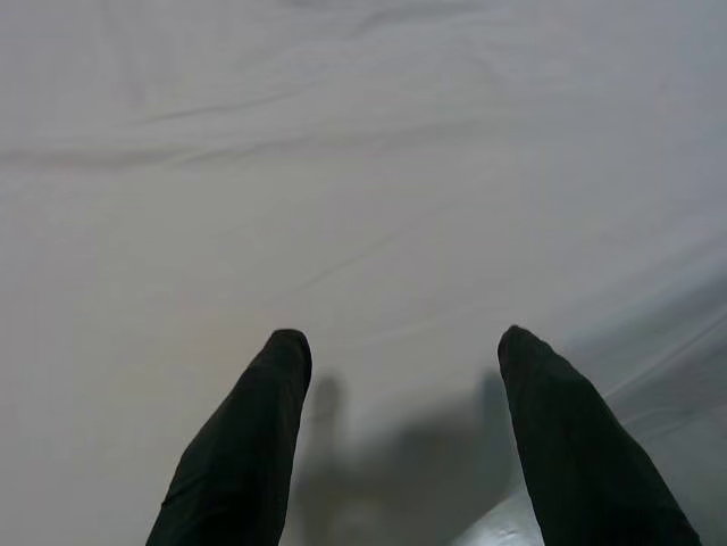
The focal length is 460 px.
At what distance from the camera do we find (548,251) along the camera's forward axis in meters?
0.186

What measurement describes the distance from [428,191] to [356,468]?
119 millimetres

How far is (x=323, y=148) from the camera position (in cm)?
23.2

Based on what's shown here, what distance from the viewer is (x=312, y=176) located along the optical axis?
225 millimetres

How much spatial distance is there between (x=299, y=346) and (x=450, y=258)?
4.16 inches

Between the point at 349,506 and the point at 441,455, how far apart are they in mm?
38

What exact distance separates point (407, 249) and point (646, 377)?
106mm

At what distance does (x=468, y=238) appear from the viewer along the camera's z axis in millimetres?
195

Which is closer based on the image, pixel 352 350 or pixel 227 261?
pixel 352 350

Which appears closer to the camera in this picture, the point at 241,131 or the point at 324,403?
the point at 324,403

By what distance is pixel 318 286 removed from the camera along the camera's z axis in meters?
0.195

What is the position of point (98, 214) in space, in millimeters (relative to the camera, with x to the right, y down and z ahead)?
(-139, -29, 239)

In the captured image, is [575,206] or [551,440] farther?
[575,206]

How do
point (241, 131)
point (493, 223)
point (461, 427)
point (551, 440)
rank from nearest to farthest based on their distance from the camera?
point (551, 440) → point (461, 427) → point (493, 223) → point (241, 131)

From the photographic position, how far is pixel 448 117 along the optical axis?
228mm

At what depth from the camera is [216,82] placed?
0.892ft

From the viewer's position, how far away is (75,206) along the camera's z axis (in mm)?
245

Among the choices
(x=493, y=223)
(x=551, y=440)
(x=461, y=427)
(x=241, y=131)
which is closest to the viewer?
(x=551, y=440)

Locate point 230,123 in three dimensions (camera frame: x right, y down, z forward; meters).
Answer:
(-0.075, -0.080, 0.253)

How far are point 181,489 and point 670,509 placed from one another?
0.065 meters

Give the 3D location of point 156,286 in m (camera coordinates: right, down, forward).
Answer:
(-0.095, 0.006, 0.209)

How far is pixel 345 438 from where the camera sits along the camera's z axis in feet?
0.545

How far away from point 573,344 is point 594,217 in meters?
0.054
